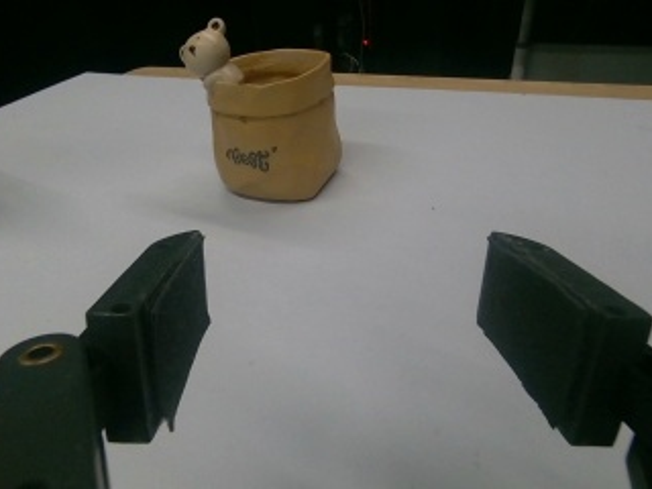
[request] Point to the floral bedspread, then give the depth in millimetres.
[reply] I don't see the floral bedspread anywhere in the frame.
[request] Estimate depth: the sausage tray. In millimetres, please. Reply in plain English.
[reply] The camera can't see the sausage tray from here.
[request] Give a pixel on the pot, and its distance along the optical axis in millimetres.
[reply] (274,127), 250 mm
